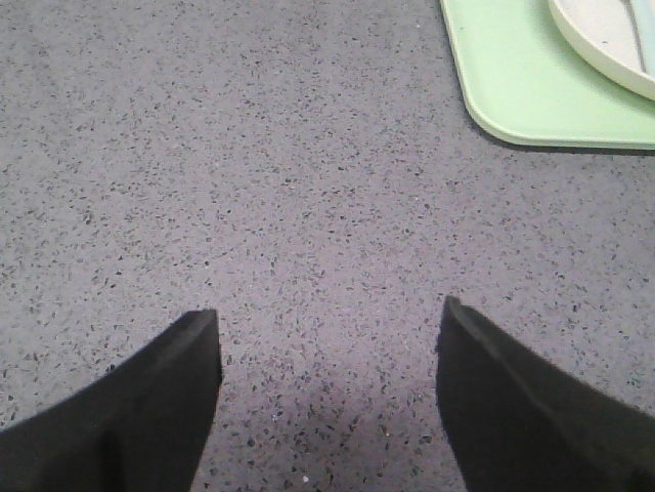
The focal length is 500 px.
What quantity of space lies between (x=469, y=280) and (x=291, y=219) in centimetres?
9.7

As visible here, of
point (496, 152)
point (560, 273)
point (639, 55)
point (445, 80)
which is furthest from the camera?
point (639, 55)

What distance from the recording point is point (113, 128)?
11.35 inches

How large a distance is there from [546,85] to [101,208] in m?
0.288

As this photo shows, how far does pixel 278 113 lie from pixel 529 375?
0.822ft

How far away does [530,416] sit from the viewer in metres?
0.077

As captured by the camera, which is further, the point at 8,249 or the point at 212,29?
the point at 212,29

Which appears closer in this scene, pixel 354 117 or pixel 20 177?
pixel 20 177

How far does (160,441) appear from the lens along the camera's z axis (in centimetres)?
8.4

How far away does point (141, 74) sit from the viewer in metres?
0.315

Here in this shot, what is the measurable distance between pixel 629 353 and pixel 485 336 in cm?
18.8

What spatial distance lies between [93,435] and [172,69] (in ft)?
0.954

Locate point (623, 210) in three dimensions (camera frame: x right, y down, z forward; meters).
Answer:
(0.169, -0.007, 0.289)

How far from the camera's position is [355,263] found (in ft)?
0.831

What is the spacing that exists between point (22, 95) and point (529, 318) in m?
0.307

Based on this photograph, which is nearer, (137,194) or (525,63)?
(137,194)

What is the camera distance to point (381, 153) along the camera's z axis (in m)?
0.297

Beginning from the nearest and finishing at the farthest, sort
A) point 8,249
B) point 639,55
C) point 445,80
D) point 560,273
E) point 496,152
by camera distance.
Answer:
point 8,249
point 560,273
point 496,152
point 445,80
point 639,55

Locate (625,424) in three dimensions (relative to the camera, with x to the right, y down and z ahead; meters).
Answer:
(0.040, 0.027, 0.068)

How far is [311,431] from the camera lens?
0.208 metres

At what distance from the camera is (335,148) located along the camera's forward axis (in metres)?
0.295

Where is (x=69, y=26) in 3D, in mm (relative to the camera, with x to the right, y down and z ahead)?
(-171, -130, 335)

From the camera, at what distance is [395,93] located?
0.326 meters
